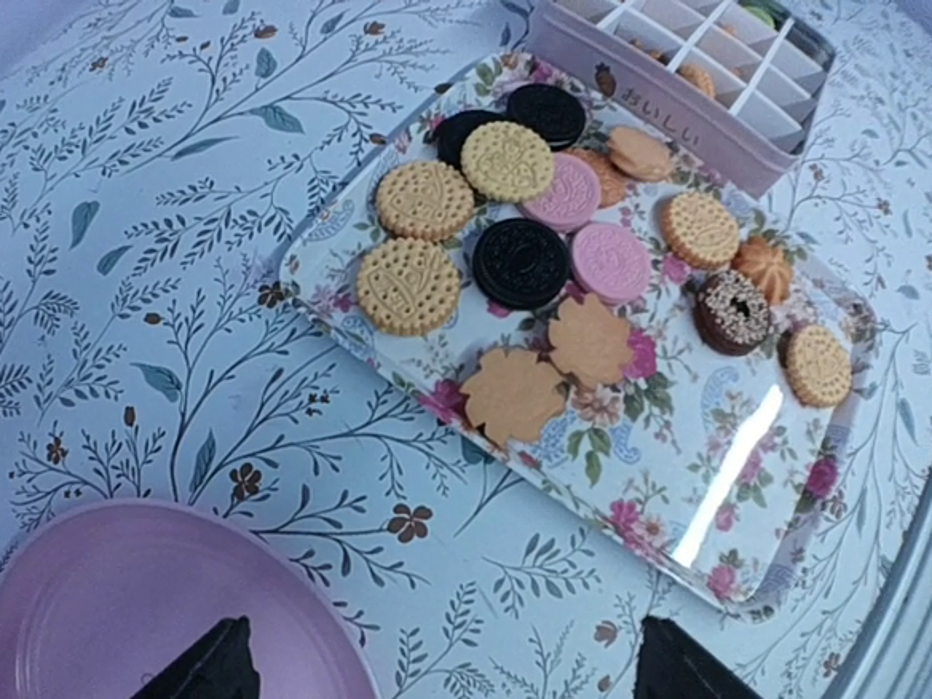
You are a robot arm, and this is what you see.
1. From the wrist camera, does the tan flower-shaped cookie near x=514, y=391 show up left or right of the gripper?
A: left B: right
B
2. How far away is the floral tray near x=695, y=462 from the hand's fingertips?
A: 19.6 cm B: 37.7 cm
A
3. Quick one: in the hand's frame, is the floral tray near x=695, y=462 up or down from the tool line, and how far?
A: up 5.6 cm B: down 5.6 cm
B
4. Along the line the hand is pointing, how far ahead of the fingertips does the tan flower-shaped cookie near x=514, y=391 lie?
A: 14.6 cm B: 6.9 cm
A
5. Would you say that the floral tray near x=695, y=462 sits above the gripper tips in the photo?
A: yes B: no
A
